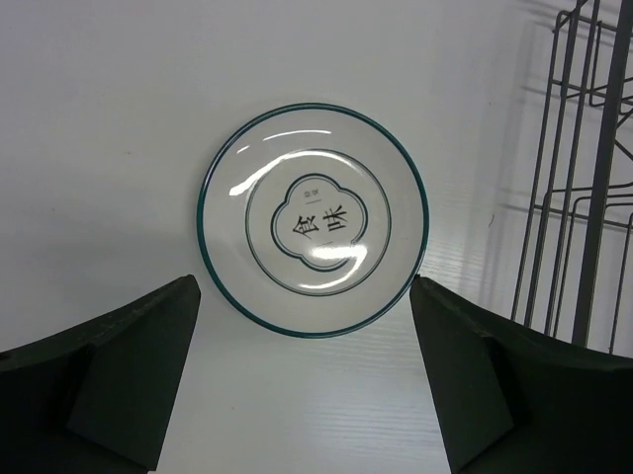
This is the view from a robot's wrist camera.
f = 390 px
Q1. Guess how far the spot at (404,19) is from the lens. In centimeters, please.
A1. 32.6 centimeters

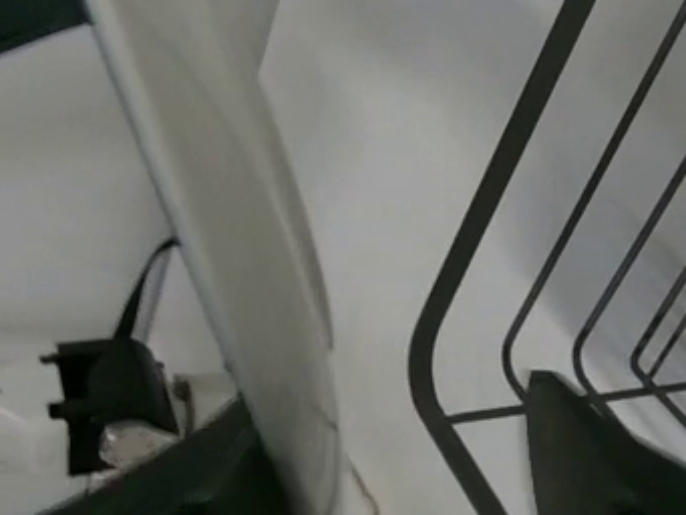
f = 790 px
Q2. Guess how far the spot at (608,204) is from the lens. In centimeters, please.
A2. 33.8 centimeters

